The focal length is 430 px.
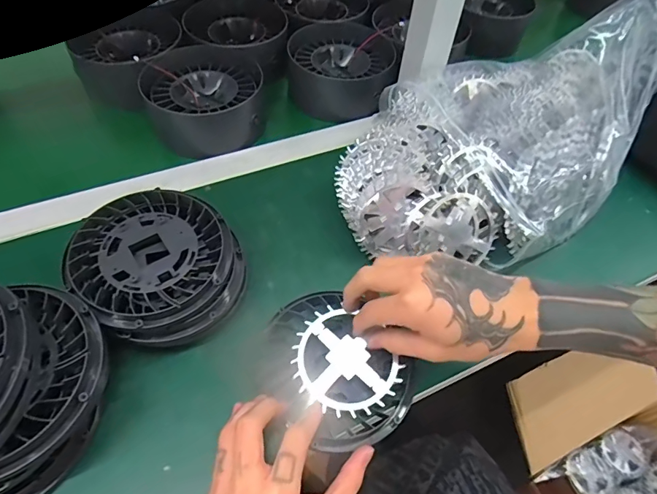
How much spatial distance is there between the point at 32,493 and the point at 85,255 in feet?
0.57

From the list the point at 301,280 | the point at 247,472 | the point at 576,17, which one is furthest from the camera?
the point at 576,17

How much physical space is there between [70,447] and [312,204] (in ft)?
0.97

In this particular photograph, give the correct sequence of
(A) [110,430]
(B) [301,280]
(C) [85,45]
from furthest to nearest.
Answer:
1. (C) [85,45]
2. (B) [301,280]
3. (A) [110,430]

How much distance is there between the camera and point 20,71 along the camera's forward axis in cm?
107.9

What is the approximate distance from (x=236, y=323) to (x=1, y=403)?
6.65 inches

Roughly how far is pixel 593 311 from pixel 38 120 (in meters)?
1.33

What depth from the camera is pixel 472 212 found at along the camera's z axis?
0.42 metres

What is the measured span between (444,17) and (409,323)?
1.145 ft

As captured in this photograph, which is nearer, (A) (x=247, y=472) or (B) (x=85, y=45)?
(A) (x=247, y=472)

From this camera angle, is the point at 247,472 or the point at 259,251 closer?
the point at 247,472

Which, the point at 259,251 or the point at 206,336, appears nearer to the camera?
the point at 206,336

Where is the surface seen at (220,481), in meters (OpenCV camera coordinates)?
(-0.070, 0.152, 0.279)

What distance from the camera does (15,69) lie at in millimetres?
1072

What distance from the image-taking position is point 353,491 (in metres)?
0.30

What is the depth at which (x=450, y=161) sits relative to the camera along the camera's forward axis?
1.401ft

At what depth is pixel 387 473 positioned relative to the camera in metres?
0.44

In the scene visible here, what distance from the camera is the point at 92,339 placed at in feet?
1.02

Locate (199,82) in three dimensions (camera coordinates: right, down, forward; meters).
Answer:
(-0.167, -0.212, 0.558)

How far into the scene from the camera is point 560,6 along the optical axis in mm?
905

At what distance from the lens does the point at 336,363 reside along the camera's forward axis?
34.4cm

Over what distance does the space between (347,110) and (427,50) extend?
0.440ft

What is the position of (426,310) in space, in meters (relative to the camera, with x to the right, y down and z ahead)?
(0.066, 0.043, 0.291)
